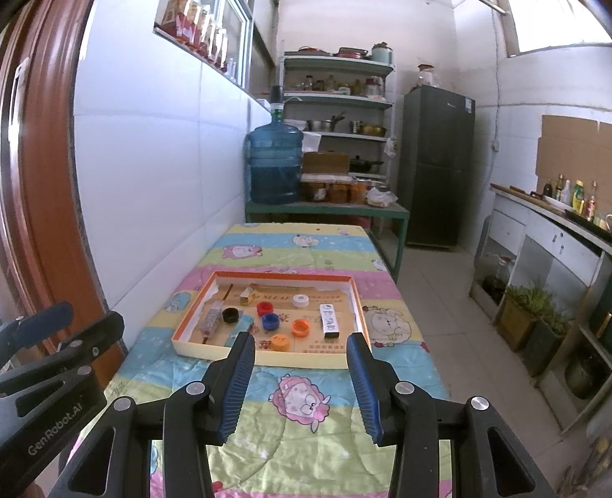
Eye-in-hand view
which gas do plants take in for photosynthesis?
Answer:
carbon dioxide
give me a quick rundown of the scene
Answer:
It's a narrow kitchen with white walls, a dark fridge and metal shelves of cookware at the back, and a counter along the right. In front of the black gripper is a surface covered with a colourful striped cloth with cartoon animals, holding a shallow tray of small bottle-cap-like pieces and little blocks.
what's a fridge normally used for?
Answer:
It keeps food and drinks cold so they stay fresh longer.
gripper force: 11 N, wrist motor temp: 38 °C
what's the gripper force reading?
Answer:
11 N
Compute the depth of the orange-rimmed cardboard tray at [355, 304] in camera coordinates. A rough figure will do. Reply in plain English.
Answer:
I'd estimate 19in.
Is the spot at [439, 258] more than 45in from where the picture was taken?
Answer:
yep
